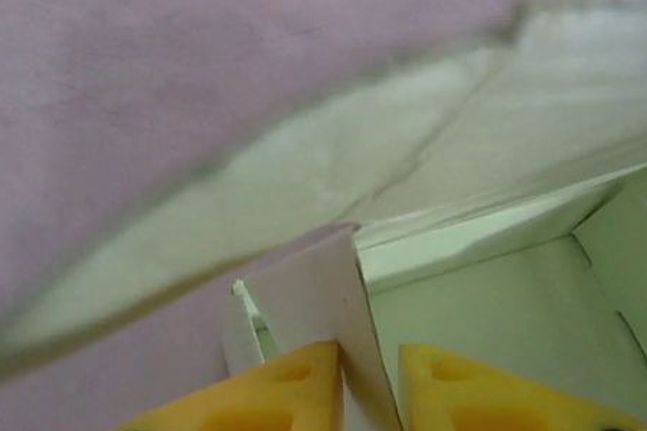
**Question:** how far r the fingers from the paper box seen at (519, 319)
**Answer:** ~5.0 inches

